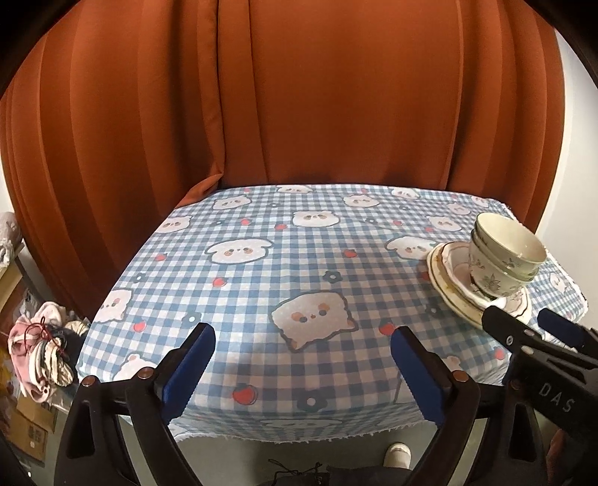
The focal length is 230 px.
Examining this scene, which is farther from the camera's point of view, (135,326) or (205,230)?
(205,230)

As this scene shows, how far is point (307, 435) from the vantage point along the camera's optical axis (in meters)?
0.225

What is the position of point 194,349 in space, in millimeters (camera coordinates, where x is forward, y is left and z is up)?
(88, 47, -38)

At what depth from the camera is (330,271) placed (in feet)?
1.179

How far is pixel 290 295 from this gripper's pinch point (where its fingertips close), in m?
0.190

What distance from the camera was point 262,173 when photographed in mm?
629

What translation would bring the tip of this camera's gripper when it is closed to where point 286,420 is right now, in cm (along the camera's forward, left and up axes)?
(6.4, 1.5, -12.7)

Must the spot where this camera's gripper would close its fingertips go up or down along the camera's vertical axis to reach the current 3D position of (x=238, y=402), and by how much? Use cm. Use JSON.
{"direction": "down", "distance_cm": 10.9}

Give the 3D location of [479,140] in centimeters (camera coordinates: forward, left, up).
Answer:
(53.3, -61.7, 42.1)

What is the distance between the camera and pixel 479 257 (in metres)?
0.238

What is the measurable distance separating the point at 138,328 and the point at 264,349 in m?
0.188

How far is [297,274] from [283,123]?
0.430 meters

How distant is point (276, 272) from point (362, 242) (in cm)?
17.7

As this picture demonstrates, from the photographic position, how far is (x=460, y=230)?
485mm

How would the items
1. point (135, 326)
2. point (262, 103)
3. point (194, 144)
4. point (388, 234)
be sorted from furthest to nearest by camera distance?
point (194, 144)
point (262, 103)
point (388, 234)
point (135, 326)

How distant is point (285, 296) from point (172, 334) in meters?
0.166

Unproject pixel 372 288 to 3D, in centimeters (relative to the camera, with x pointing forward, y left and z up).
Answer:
(33.0, -10.6, -4.0)

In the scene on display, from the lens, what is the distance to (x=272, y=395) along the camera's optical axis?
0.676 feet

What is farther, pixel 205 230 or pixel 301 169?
pixel 301 169

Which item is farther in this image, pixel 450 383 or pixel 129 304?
pixel 129 304

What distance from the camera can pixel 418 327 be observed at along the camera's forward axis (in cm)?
27.1

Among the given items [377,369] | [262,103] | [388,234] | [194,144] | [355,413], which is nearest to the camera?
[355,413]

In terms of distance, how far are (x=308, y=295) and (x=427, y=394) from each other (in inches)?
9.97

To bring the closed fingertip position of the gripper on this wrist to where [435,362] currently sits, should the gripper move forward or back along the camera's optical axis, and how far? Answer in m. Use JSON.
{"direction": "back", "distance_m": 0.055}

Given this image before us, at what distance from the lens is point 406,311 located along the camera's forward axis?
0.961 ft

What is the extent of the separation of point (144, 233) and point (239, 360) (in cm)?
62.2

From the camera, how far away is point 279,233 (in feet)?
1.476
